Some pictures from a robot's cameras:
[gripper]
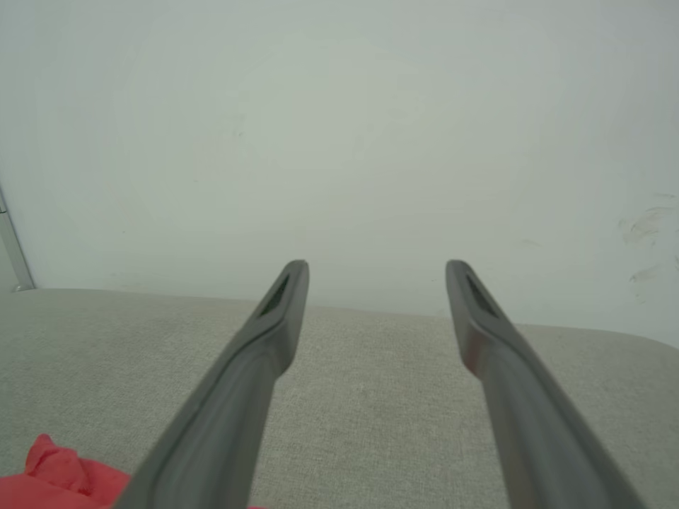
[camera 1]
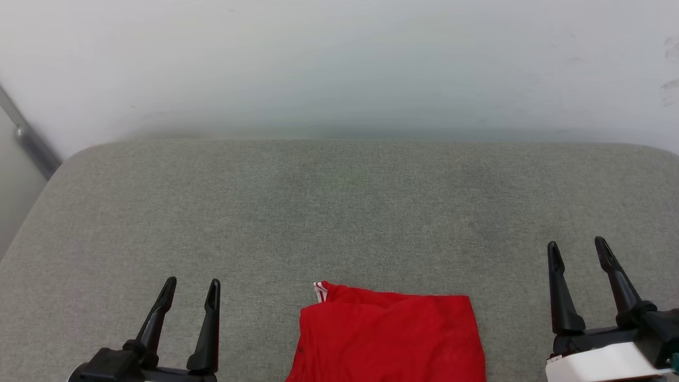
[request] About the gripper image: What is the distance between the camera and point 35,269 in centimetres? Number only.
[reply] 95
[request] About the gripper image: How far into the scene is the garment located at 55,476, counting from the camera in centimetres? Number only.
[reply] 24
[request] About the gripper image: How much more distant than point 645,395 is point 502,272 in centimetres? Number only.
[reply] 31
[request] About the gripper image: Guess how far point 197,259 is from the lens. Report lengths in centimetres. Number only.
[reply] 80
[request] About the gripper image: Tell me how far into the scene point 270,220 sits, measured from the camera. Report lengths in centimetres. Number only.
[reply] 72
